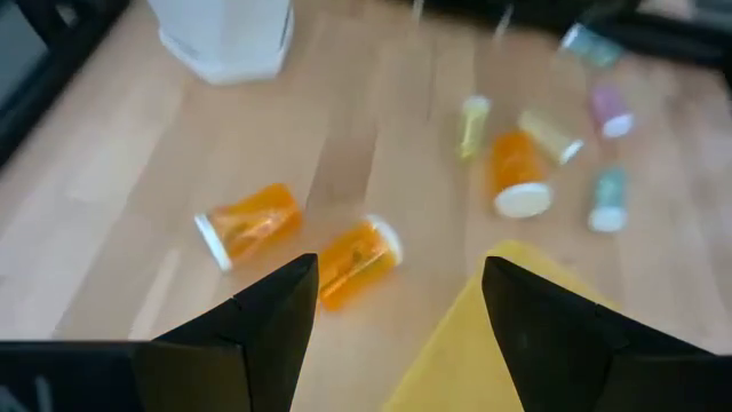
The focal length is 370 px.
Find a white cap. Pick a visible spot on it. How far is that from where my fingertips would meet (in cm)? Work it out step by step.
Where the fingertips would meet: pixel (403, 275), depth ≈ 11.0 cm
White cap: pixel (522, 201), depth ≈ 31.3 cm
Ahead = object depth - fingertip depth = 31.3 - 11.0 = 20.3 cm
Right of the fingertips ≈ 11.9 cm
Down from the fingertips ≈ -2.6 cm
Distance = √(ahead² + right² + down²) = √(20.3² + 11.9² + (-2.6)²) = 23.7 cm
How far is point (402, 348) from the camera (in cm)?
27.3
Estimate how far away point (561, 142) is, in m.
0.366
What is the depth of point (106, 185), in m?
0.302
